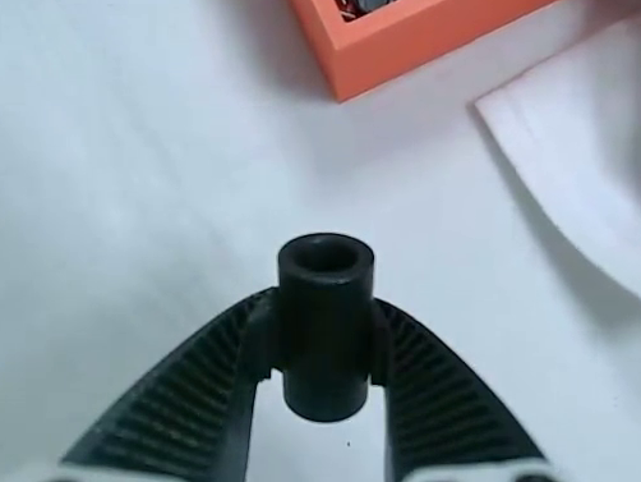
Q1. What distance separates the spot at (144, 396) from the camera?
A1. The depth is 3.8 in.

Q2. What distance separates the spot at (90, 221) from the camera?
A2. The depth is 7.7 in.

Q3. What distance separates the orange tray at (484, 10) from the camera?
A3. The depth is 6.5 in.

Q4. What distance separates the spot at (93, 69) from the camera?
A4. The depth is 7.8 in.

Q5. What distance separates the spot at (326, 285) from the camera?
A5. The depth is 4.6 in.

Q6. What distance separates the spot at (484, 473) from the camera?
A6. The depth is 3.1 in.

